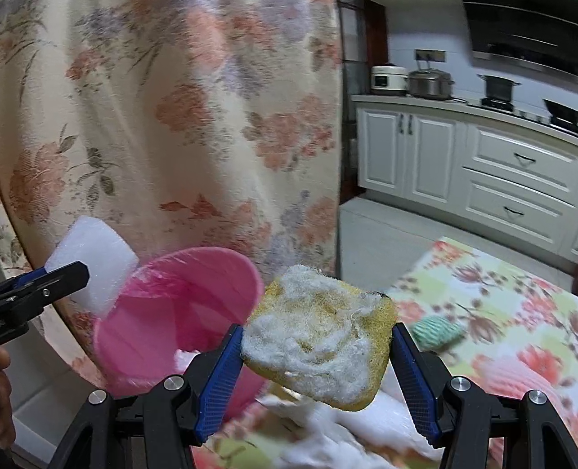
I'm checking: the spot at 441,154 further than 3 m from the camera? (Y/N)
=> N
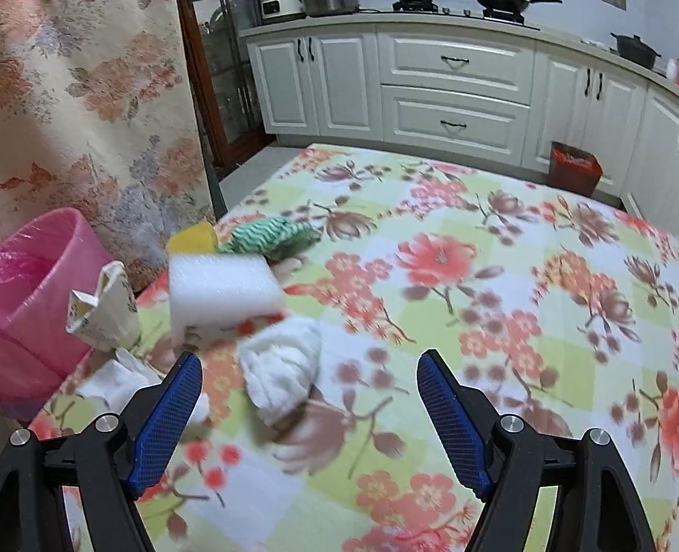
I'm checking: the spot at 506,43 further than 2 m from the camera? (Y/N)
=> N
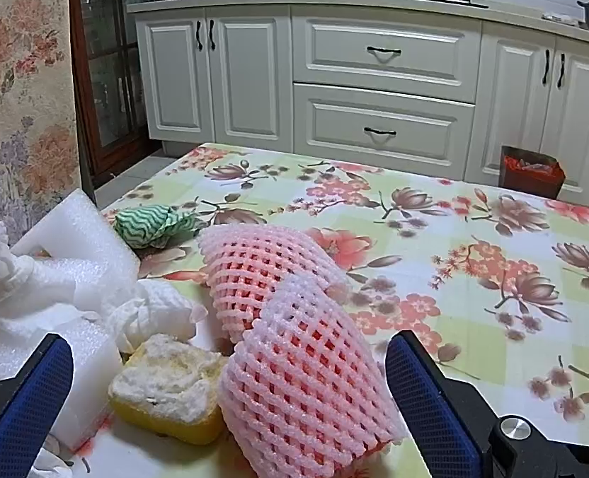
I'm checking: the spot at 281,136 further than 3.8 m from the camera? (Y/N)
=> N
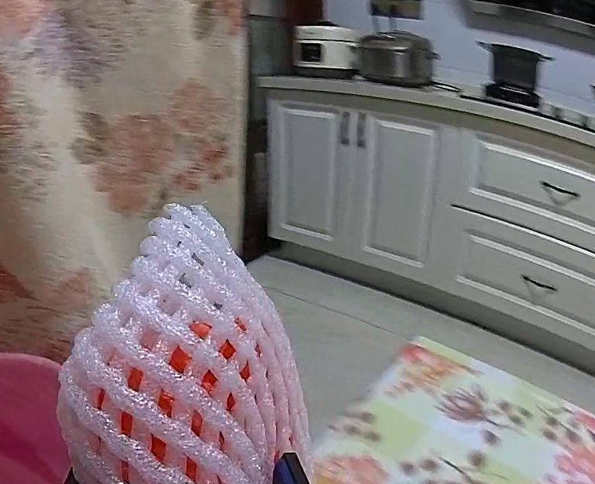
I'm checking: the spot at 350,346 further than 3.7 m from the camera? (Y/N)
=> N
